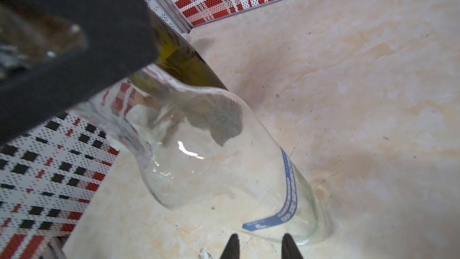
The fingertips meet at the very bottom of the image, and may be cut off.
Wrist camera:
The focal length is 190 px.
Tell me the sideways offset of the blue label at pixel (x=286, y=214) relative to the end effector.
Right 19 mm
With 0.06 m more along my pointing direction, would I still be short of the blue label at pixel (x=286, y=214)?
No
